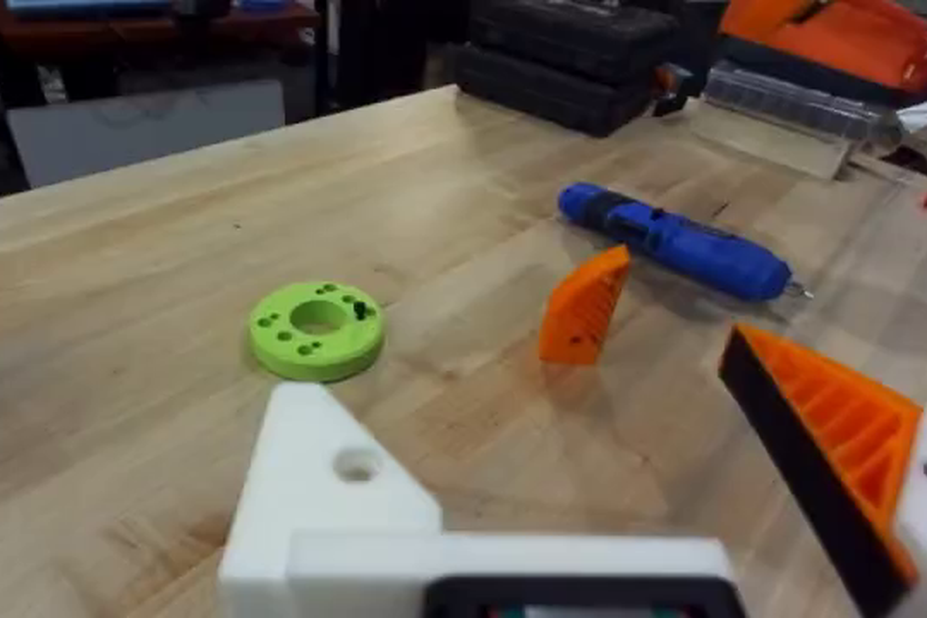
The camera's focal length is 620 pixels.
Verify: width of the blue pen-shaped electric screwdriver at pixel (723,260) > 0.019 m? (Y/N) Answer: Y.
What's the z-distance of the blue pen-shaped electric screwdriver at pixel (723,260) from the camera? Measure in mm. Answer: 510 mm.
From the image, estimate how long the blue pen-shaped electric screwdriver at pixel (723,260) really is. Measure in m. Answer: 0.229 m.
